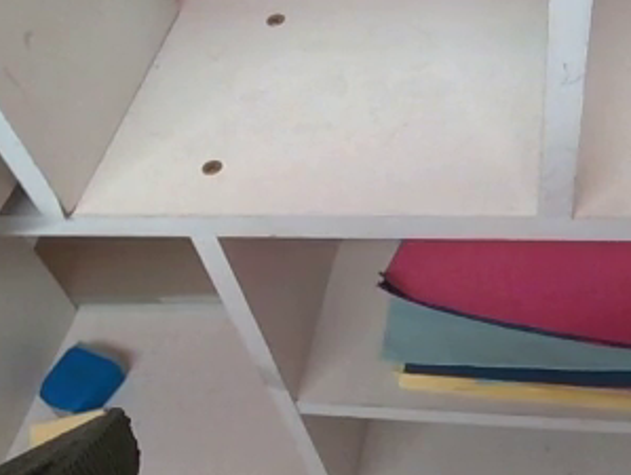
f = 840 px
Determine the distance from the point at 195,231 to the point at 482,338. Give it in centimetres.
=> 14.5cm.
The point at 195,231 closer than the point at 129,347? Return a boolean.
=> True
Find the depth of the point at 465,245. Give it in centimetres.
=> 41.4cm.
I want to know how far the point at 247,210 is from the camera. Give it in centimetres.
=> 30.5cm.
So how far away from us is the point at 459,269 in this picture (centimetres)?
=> 40.7cm.
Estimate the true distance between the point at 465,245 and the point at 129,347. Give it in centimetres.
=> 29.9cm.
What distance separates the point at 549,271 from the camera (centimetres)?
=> 39.4cm.
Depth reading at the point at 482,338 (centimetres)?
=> 38.0cm.
